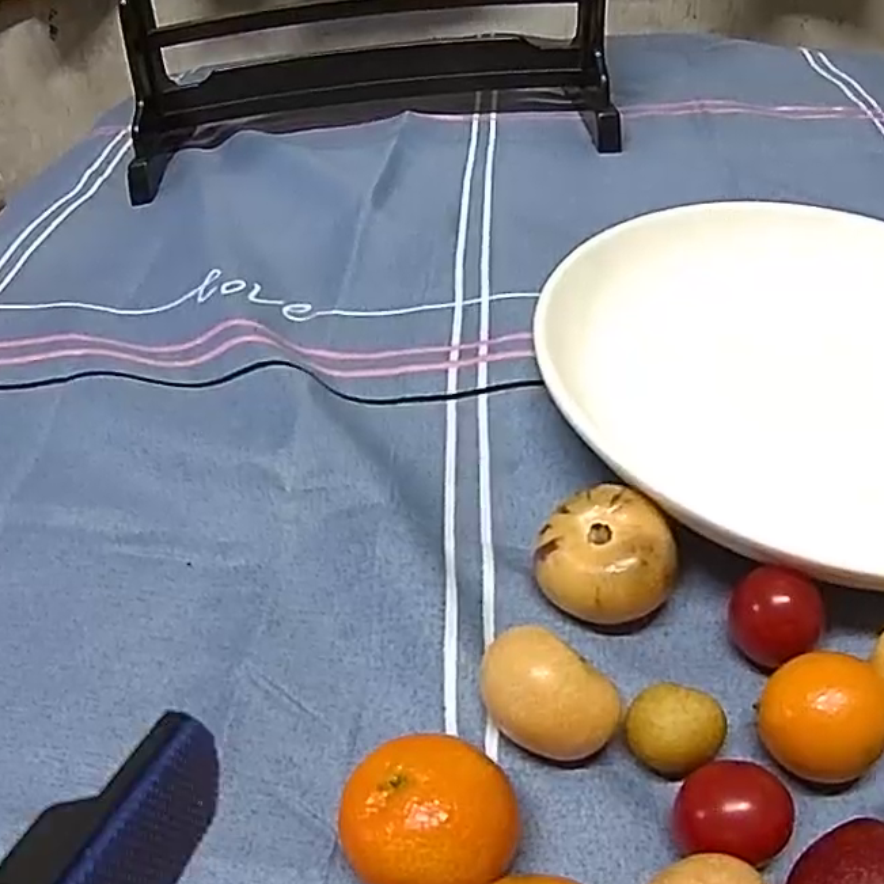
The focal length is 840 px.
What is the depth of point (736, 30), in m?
1.134
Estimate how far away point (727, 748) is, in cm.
23.3
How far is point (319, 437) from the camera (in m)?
0.314
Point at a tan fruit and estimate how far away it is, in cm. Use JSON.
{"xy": [606, 556], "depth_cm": 25.6}
